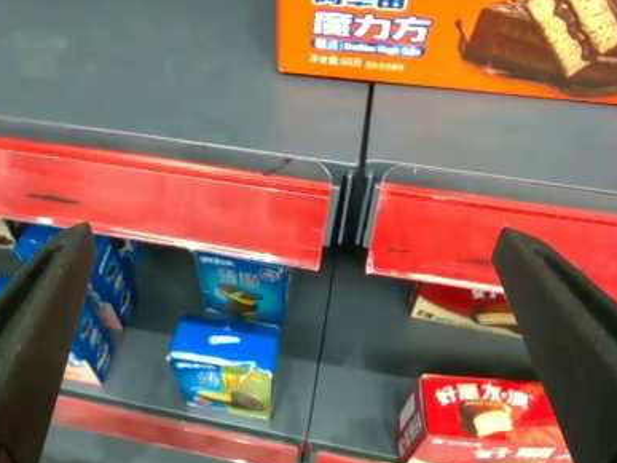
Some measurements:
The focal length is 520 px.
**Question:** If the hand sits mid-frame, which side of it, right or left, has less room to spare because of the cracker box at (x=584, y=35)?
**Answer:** Right.

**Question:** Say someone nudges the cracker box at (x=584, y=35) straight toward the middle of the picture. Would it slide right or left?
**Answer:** Left.

